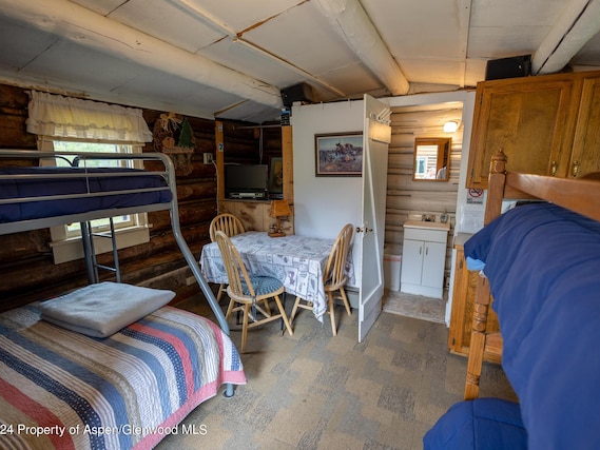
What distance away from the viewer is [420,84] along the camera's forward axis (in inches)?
129

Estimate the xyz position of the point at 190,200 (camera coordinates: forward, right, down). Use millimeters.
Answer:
(3534, -1260, -280)

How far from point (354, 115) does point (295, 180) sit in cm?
98

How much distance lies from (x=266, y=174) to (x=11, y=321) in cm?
260

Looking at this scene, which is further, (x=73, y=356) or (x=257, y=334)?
(x=257, y=334)

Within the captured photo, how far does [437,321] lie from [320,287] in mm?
1354

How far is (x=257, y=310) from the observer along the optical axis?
10.1 feet

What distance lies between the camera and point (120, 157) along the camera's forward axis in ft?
6.12

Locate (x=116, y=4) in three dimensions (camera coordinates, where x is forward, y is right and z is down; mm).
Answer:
(1691, -1000, -1205)

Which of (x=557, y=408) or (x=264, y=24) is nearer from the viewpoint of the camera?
(x=557, y=408)

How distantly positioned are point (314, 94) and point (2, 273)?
3148 millimetres

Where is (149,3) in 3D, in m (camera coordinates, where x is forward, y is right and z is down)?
(1.69, -0.83, -1.22)

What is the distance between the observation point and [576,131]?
1955mm

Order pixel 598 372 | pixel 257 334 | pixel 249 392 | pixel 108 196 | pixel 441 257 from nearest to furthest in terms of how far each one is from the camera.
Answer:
pixel 598 372 < pixel 108 196 < pixel 249 392 < pixel 257 334 < pixel 441 257

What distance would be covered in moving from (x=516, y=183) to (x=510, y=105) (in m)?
1.42

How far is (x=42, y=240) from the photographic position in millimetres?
2387

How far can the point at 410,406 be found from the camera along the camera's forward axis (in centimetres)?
190

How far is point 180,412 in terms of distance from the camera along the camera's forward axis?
5.47ft

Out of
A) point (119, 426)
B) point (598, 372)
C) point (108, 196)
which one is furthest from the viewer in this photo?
point (108, 196)

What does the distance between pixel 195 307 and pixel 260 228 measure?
3.73 feet

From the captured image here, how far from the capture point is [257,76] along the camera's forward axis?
9.66 ft

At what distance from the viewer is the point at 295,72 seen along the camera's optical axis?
2.85 m

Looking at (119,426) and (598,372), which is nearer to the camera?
(598,372)
